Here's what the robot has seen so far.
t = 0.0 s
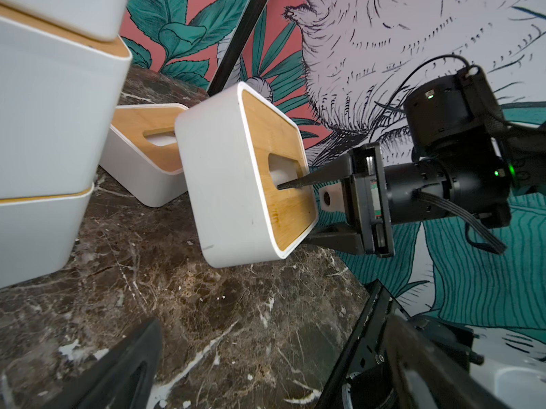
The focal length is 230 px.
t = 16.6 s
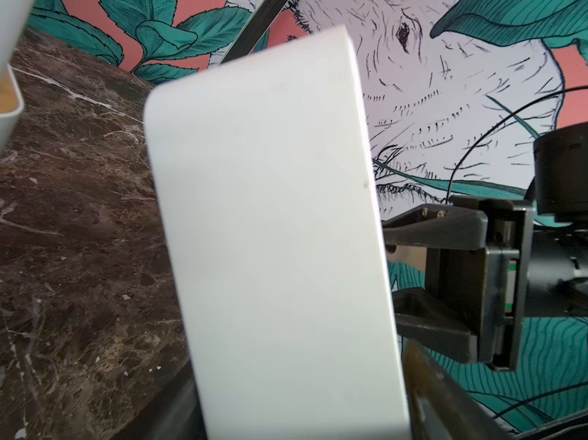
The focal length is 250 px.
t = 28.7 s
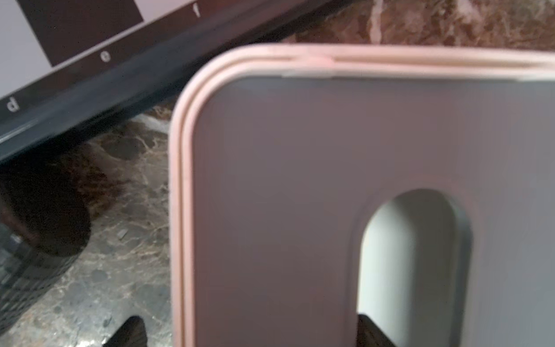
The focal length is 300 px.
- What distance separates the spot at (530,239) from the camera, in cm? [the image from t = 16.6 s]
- ~13.0 centimeters
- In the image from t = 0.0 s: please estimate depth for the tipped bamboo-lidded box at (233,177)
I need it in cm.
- ~15.3 centimeters
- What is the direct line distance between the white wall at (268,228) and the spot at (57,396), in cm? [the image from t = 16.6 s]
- ~26.0 centimeters
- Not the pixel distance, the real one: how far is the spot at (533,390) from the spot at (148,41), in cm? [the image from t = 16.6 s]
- ~99.9 centimeters
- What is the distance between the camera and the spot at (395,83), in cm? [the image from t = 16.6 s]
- ~50.1 centimeters
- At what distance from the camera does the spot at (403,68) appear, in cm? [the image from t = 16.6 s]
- ~49.3 centimeters
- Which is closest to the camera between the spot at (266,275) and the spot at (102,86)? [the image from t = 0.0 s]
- The spot at (102,86)
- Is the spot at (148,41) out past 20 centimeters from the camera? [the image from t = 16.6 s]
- Yes
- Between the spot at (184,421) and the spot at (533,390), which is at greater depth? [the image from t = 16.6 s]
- The spot at (533,390)
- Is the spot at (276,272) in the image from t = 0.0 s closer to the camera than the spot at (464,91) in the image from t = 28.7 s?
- No
